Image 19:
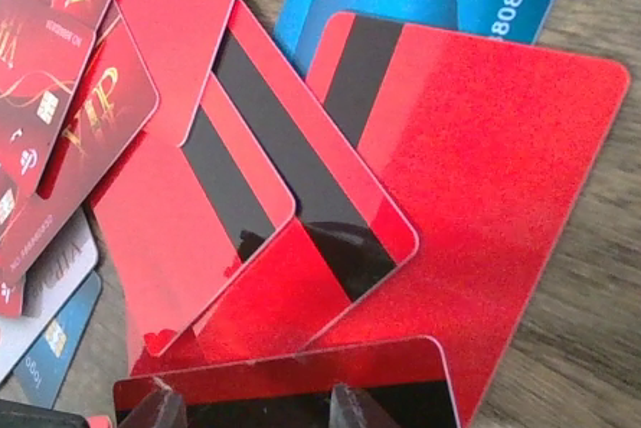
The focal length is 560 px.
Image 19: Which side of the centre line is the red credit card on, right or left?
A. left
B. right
B
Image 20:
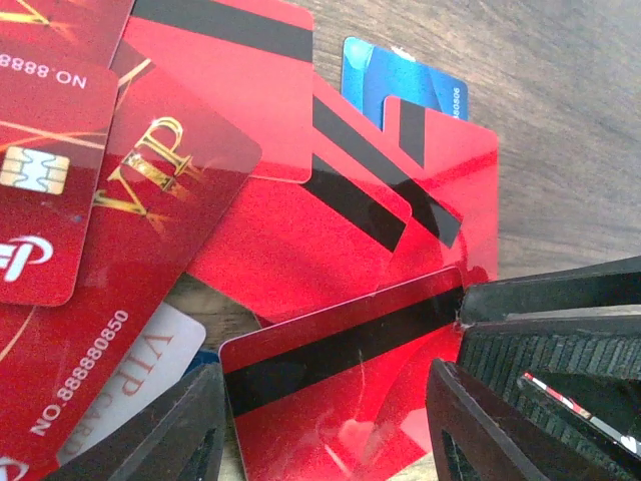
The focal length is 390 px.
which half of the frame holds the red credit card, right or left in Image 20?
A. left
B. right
A
